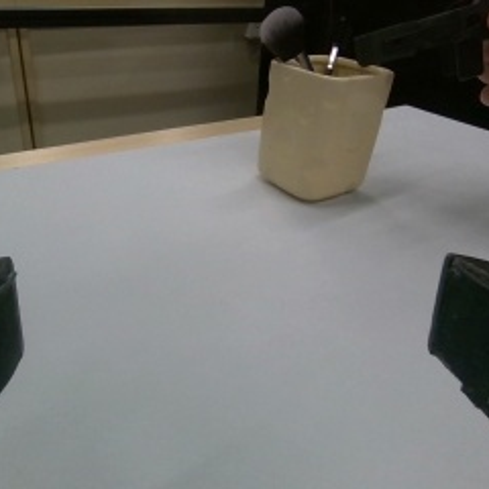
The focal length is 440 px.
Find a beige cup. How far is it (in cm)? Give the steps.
Location: (322, 109)
Edges: (306, 198), (331, 76)
Size in the image = √((331 − 306)² + (198 − 76)²) = 125 px
Real size ≈ 10.1 cm
Depth = focal length × real size ÷ size in the image = 440 × 10.1 ÷ 125 = 35.6 cm
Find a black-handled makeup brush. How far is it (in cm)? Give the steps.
Location: (282, 29)
Edges: (264, 45), (302, 37)
Size in the image = √((302 − 264)² + (45 − 37)²) = 39 px
Real size ≈ 3.1 cm
Depth = focal length × real size ÷ size in the image = 440 × 3.1 ÷ 39 = 35.0 cm
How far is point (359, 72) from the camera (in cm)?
38.4
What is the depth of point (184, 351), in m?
0.240
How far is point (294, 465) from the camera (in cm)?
18.8
